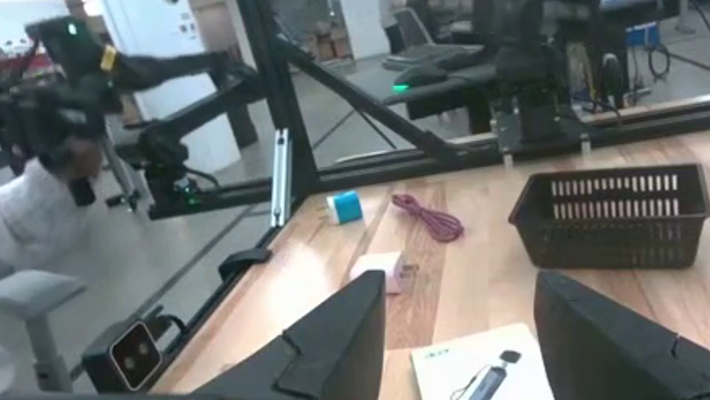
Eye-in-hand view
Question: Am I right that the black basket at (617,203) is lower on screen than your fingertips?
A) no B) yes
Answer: A

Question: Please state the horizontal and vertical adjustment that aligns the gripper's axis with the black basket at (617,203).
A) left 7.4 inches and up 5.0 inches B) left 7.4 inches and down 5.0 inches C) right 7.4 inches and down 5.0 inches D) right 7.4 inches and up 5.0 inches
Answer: C

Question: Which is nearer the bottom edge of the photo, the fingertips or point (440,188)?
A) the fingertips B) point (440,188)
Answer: A

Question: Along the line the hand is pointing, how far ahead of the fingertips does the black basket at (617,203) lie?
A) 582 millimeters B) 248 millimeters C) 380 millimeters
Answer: C

